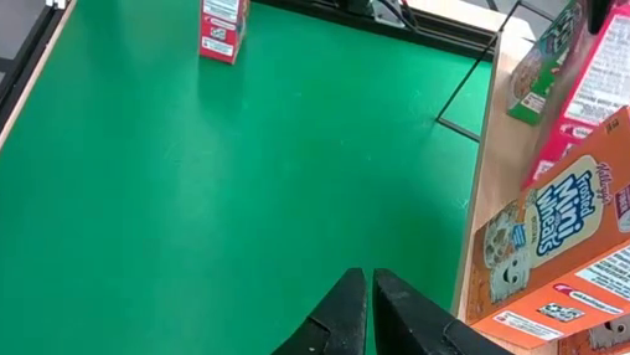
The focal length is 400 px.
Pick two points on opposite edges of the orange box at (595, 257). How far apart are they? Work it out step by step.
True span ≈ 8.0 cm
Endpoints: (560, 162), (618, 317)
Span in the image = √((618 − 560)² + (317 − 162)²) = 165 px
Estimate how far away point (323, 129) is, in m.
0.490
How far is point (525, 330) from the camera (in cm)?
21.8
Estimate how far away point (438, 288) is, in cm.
42.3
